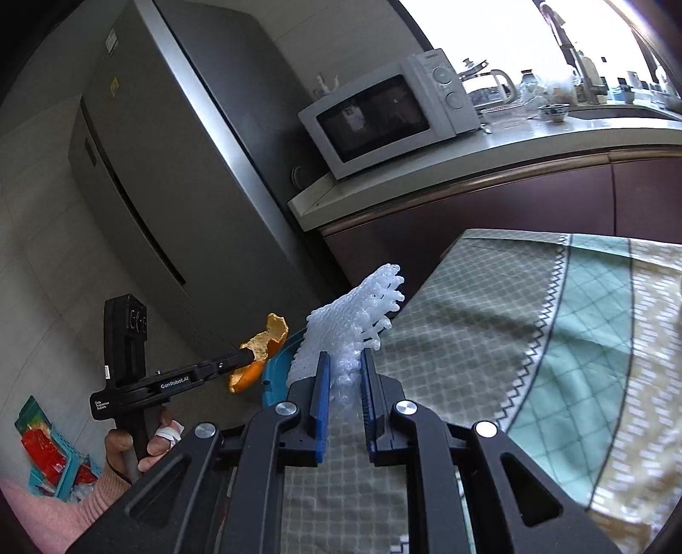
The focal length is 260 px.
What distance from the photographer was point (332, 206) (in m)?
0.55

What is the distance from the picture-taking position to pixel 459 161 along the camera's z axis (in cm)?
40.1

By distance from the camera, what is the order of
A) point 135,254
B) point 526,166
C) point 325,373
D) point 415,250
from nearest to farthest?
point 325,373 < point 526,166 < point 415,250 < point 135,254

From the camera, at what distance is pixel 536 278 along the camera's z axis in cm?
21.2

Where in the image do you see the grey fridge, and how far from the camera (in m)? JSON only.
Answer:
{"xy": [171, 171], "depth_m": 0.495}

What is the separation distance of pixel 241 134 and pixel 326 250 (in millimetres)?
376

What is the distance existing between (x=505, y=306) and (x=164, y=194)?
77.4 cm

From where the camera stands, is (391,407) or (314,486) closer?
(391,407)

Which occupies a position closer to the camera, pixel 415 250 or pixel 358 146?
pixel 415 250

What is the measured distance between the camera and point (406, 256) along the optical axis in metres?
0.57

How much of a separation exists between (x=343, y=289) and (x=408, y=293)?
7.36 inches

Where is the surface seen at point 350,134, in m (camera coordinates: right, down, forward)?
(0.020, -0.430, 0.609)

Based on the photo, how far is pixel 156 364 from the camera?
1023mm

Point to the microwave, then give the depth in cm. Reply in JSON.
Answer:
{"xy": [384, 115], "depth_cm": 54.2}

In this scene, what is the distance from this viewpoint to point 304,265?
61.7cm

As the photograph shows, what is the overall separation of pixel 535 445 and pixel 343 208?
531 mm

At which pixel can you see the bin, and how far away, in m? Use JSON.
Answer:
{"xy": [277, 375], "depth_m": 0.424}

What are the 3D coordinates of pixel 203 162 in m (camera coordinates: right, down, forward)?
(-0.305, -0.291, 0.461)

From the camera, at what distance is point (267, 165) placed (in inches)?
21.87

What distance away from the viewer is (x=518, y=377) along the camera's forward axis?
157 millimetres
